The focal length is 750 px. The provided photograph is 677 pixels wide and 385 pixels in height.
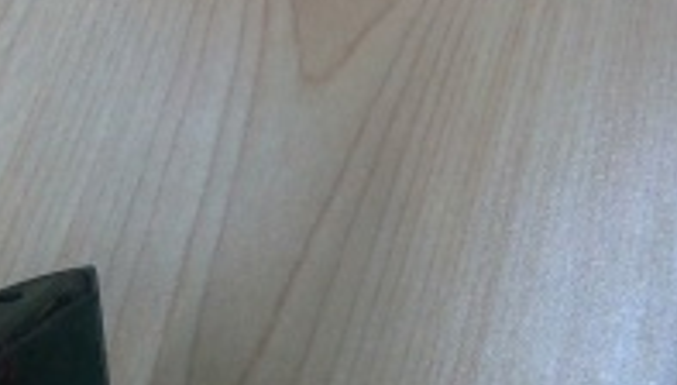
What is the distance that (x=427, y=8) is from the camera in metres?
0.134

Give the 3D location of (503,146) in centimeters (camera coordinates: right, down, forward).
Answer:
(2.7, -0.7, 12.1)

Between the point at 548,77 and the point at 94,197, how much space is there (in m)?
0.076

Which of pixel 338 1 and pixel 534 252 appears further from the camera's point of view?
pixel 338 1

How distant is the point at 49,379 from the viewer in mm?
76

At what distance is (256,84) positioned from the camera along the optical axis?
0.128 m

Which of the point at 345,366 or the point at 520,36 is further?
the point at 520,36

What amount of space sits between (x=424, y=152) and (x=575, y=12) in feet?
0.130

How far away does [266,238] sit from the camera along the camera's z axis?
0.114 meters

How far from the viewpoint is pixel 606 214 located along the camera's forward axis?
114mm

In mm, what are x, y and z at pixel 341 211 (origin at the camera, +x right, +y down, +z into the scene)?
(1, 3, 116)

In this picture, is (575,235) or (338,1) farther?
(338,1)

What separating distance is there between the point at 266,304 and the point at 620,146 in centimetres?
6.2

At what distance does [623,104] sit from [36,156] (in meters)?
0.096

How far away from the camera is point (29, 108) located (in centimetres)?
12.7

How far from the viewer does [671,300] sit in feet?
0.352

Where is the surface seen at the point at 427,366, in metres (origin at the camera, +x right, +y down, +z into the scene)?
(0.013, 0.025, 0.104)

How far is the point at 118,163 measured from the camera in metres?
0.121

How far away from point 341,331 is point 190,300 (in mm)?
23

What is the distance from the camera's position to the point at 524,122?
0.123 metres

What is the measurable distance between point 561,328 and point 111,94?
0.081m
